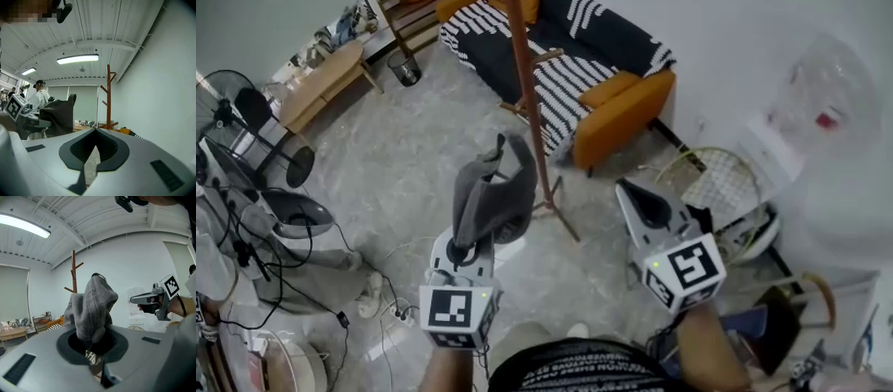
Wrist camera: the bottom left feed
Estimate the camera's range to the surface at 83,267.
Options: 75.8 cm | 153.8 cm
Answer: 153.8 cm
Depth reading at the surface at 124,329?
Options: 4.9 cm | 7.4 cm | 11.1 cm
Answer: 7.4 cm
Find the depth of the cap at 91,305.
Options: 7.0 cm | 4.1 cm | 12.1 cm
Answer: 7.0 cm
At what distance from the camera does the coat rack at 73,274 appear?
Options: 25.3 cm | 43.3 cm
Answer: 43.3 cm
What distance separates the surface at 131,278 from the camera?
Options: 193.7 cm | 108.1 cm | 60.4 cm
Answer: 108.1 cm
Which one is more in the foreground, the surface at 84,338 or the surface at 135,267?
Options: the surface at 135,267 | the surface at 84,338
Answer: the surface at 84,338
